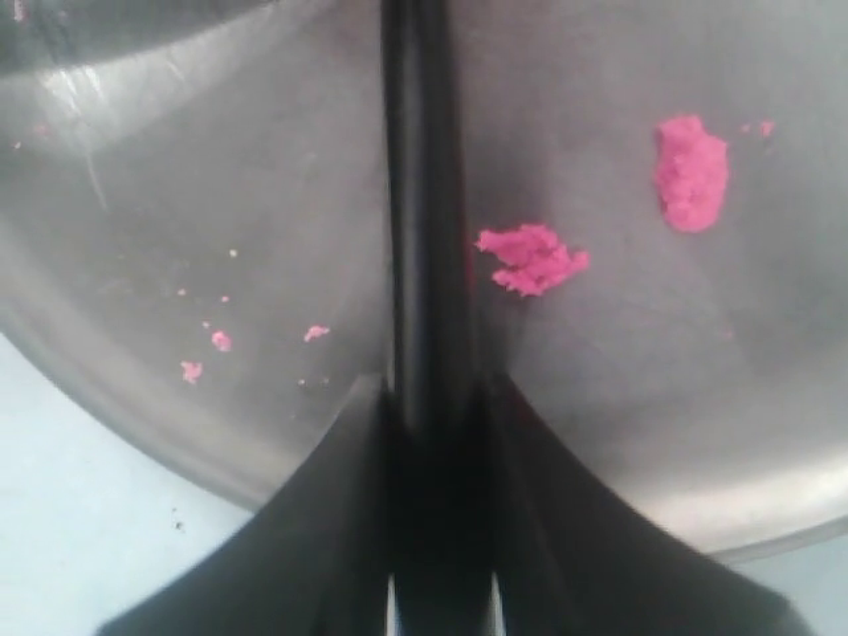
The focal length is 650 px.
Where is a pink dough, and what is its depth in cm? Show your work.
Pixel: (693, 172)
Opposite edges: (691, 115), (691, 232)
Size in the image = 232 - 115 = 117 px
Actual size ≈ 2.1 cm
Depth = focal length · actual size / size in the image = 650 · 2.1 / 117 = 11.7 cm
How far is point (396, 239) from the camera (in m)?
0.110
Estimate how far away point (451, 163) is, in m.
0.109
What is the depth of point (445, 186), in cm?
10.8
